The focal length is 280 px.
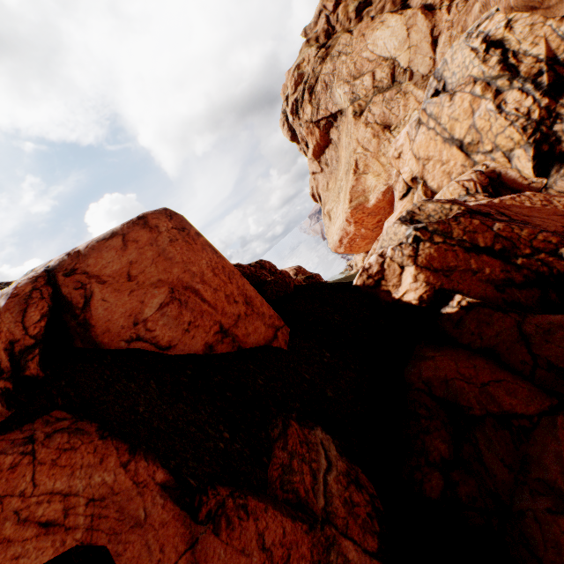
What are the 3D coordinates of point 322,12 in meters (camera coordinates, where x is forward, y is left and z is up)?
(32.53, -4.63, 31.06)

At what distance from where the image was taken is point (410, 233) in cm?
984

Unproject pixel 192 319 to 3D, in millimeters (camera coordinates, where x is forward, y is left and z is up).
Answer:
(6523, 2069, -866)

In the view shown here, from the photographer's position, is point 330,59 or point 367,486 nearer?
point 367,486

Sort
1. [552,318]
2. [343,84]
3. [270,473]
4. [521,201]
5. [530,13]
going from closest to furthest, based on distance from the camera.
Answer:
[270,473]
[552,318]
[521,201]
[530,13]
[343,84]

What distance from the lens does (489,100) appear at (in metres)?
14.1

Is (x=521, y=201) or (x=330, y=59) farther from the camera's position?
(x=330, y=59)

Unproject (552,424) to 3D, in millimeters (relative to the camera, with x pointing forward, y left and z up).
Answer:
(5027, -4831, -2537)

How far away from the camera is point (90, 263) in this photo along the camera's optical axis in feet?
21.6

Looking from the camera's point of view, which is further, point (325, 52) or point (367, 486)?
point (325, 52)

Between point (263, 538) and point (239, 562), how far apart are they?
1.38 ft

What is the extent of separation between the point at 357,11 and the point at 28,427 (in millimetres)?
41953

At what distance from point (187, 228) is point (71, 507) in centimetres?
590

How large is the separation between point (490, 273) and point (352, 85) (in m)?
27.4

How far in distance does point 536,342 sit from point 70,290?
10473 millimetres

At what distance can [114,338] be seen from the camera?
6.18 meters

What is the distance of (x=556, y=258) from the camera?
27.2 ft

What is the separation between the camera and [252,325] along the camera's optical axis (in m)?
7.11

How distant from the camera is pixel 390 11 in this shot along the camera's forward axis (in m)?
27.0

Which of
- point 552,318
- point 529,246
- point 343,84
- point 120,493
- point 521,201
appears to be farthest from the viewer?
point 343,84

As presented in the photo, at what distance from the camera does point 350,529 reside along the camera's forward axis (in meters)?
4.67

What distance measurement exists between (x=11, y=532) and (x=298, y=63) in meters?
42.2

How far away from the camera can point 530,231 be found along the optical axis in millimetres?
8781
